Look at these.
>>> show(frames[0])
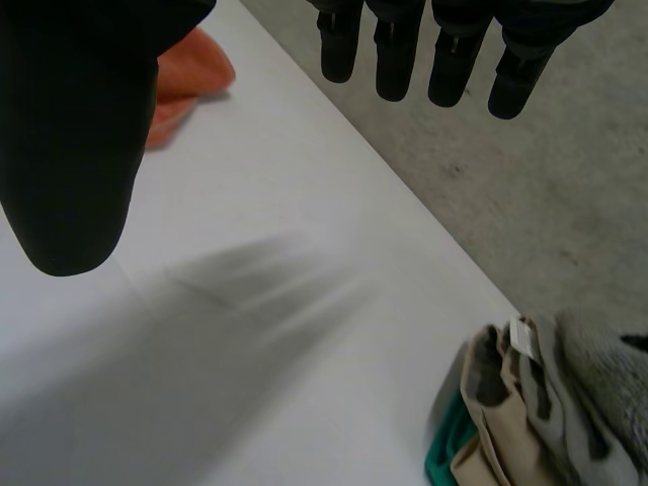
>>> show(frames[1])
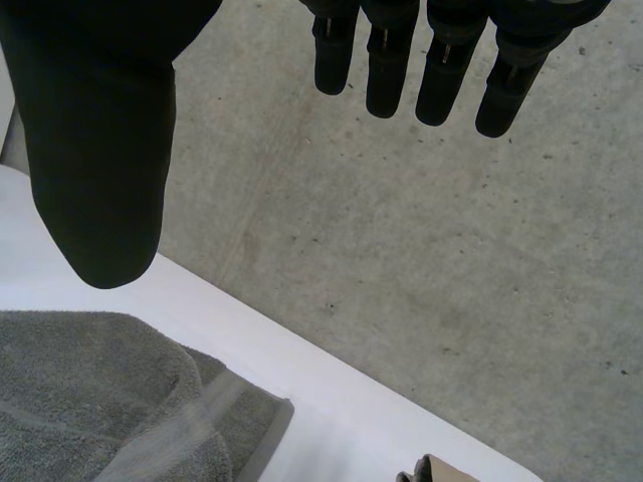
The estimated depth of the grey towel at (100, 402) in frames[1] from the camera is 37 cm.
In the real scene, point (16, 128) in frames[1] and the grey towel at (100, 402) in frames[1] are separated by 75 cm, point to point.
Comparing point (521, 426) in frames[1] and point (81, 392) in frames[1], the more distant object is point (521, 426) in frames[1].
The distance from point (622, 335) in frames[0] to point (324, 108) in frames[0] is 53 cm.
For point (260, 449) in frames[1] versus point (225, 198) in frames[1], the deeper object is point (225, 198) in frames[1].
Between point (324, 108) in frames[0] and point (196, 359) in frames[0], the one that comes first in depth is point (196, 359) in frames[0].
